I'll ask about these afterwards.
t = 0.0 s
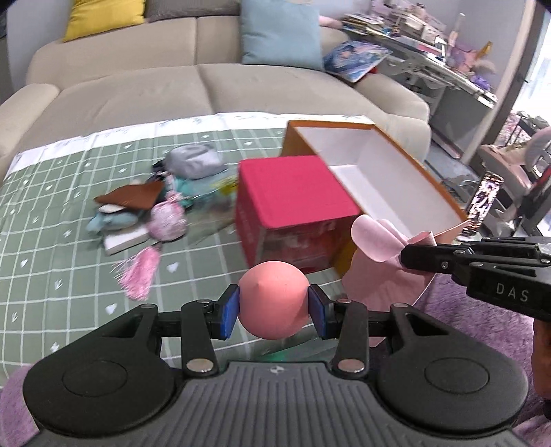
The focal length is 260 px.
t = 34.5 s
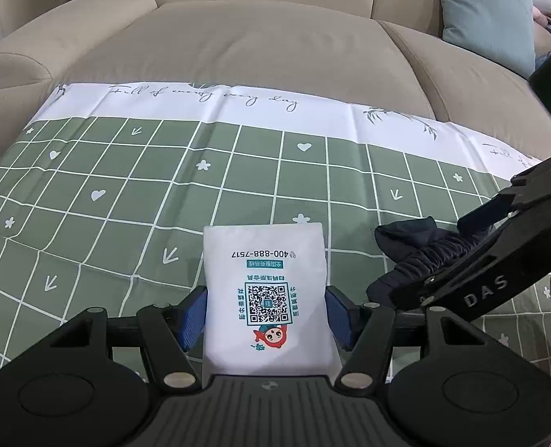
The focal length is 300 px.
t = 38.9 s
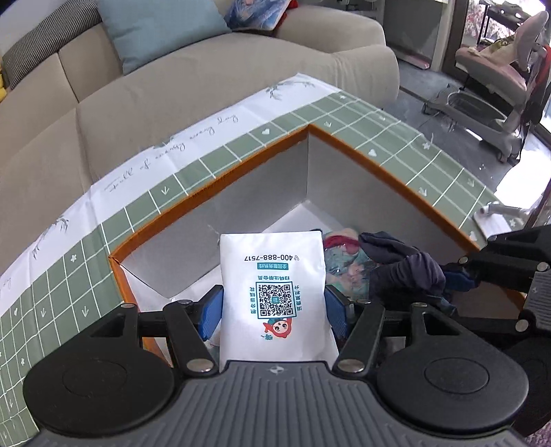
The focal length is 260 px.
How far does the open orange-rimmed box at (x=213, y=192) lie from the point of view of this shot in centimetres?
Around 19.7 centimeters.
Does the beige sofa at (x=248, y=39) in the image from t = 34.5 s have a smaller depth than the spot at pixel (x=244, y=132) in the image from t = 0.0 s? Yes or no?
Yes.
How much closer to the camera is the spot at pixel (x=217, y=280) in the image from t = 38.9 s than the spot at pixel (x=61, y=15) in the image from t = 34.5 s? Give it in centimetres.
22.2 centimeters.
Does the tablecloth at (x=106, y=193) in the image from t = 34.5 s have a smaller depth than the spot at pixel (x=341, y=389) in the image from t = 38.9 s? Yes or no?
No.
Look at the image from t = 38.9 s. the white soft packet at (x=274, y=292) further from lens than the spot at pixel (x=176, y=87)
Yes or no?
No.
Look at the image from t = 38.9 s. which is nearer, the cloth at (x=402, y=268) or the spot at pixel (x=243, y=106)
The cloth at (x=402, y=268).
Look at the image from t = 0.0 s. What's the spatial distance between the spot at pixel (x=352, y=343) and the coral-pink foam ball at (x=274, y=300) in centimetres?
Around 6.4 centimeters.
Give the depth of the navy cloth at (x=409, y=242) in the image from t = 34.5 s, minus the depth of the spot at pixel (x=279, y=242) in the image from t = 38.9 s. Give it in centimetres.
6.3 centimeters.
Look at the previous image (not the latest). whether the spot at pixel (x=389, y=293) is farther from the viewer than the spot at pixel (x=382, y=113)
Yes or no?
No.
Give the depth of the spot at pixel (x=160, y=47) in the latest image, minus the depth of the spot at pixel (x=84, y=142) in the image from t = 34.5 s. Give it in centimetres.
36.8 centimeters.
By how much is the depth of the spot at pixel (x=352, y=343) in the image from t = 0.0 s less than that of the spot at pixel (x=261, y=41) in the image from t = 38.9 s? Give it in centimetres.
58.7 centimeters.
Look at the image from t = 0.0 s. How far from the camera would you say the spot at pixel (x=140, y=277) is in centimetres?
Around 29.8 centimeters.
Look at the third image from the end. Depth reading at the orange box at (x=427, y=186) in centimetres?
Around 39.8 centimeters.
